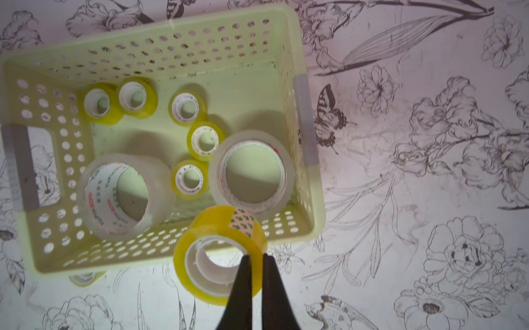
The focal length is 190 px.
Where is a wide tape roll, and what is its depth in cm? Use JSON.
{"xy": [105, 218], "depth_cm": 22.7}
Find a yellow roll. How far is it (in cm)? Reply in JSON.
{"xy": [136, 94], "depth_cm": 25.9}
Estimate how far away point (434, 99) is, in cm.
25.2
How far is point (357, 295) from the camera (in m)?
0.260
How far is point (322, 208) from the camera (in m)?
0.176
